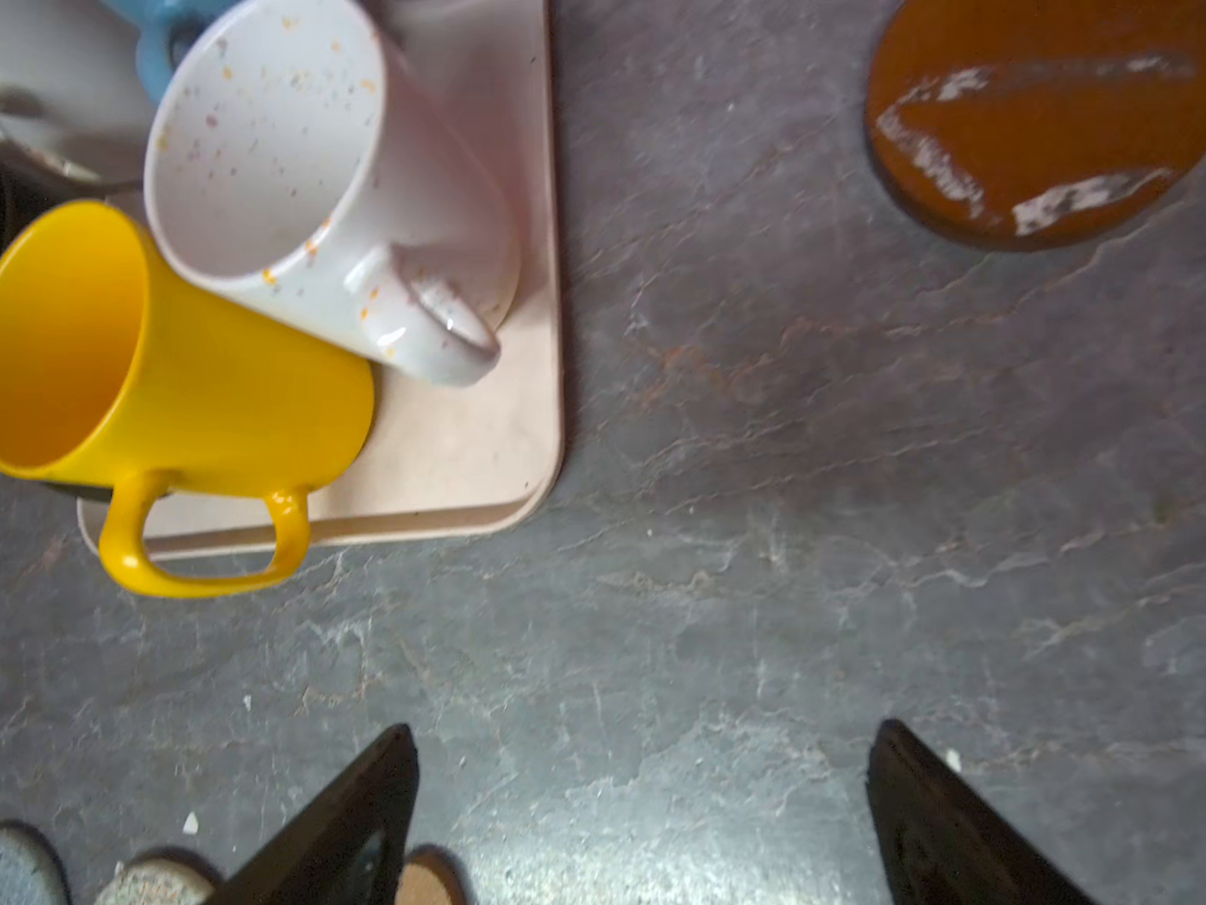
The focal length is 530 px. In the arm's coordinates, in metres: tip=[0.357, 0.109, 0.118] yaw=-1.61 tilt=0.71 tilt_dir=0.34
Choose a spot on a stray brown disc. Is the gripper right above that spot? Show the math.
Stray brown disc: at (1039, 109)
Spot straight below the gripper: (715, 656)
Error right in the picture ≈ 0.118 m
Error up in the picture ≈ 0.173 m
Picture right, in the arm's axes = (cos(yaw), sin(yaw)) = (cos(-1.61), sin(-1.61)) = (-0.039, -0.999)
Picture up, in the arm's axes = (-sin(yaw), cos(yaw)) = (0.999, -0.039)
Move = error right × picture right + error up × picture up = 0.118 × (-0.039, -0.999) + 0.173 × (0.999, -0.039) = (0.168, -0.125) m
Goal = tip + move = (0.357, 0.109) + (0.168, -0.125) = (0.525, -0.016) m
Length of the move = √(0.168² + (-0.125)²) = 0.209 m
Lined up (within 0.02 m)? 0.209 ≥ 0.02, so no
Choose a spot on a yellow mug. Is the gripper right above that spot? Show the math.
Yellow mug: at (130, 383)
Spot straight below the gripper: (715, 656)
Error right in the picture ≈ -0.143 m
Error up in the picture ≈ 0.078 m
Picture right, in the arm's axes = (cos(yaw), sin(yaw)) = (cos(-1.61), sin(-1.61)) = (-0.039, -0.999)
Picture up, in the arm's axes = (-sin(yaw), cos(yaw)) = (0.999, -0.039)
Move = error right × picture right + error up × picture up = -0.143 × (-0.039, -0.999) + 0.078 × (0.999, -0.039) = (0.083, 0.140) m
Goal = tip + move = (0.357, 0.109) + (0.083, 0.140) = (0.440, 0.249) m
Length of the move = √(0.083² + 0.140²) = 0.163 m
Lined up (within 0.02 m)? 0.163 ≥ 0.02, so no
